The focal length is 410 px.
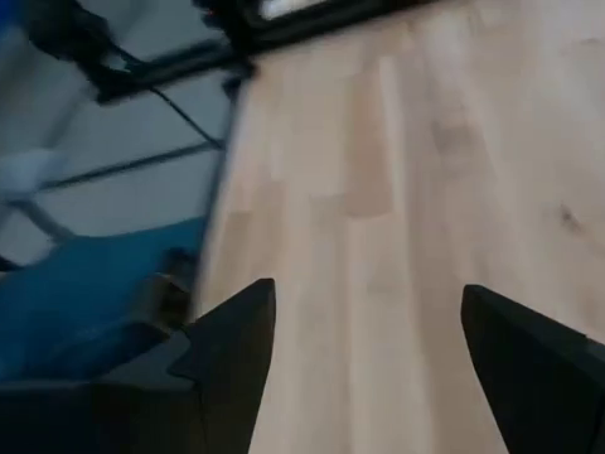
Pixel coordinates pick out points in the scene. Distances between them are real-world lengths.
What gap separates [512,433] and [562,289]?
8.92 inches

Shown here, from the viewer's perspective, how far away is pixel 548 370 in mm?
68

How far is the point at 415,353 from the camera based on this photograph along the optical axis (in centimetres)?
27.5

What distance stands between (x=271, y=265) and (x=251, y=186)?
11.3 centimetres

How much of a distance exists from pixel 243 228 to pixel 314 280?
10.6 centimetres

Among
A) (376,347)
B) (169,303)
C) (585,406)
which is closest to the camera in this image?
(585,406)

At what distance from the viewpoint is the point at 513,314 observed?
0.083 m

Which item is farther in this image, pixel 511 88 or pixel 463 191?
pixel 511 88

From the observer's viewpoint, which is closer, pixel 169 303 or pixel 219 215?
pixel 169 303

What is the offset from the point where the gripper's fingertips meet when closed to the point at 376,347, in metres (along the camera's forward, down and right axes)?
(0.181, 0.067, 0.034)

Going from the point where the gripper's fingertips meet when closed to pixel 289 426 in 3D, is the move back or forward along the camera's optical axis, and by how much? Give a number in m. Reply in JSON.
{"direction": "forward", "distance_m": 0.171}

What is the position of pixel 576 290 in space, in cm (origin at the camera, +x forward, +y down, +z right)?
(25.8, 4.3, 18.4)

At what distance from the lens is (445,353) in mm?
268

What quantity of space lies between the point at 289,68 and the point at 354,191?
26.8 centimetres

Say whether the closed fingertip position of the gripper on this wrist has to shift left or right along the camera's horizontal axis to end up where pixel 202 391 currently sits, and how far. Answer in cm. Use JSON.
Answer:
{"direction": "left", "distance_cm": 3.4}

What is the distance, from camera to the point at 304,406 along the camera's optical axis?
0.283 m

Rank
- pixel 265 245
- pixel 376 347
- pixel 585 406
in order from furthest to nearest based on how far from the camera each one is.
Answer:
pixel 265 245 > pixel 376 347 > pixel 585 406

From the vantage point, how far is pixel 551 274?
0.271m

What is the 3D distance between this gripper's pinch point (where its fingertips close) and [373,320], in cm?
20.4

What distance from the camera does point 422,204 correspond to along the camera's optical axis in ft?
1.140

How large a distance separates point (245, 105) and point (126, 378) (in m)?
0.530

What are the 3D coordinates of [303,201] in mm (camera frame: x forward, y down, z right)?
(405, -25, 1)

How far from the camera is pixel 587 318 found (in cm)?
24.6

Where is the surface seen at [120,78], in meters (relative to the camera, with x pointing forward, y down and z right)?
(0.678, -0.238, -0.291)

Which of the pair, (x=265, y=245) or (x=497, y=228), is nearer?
(x=497, y=228)

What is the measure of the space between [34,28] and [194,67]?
8.54 inches

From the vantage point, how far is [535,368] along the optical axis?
71 millimetres
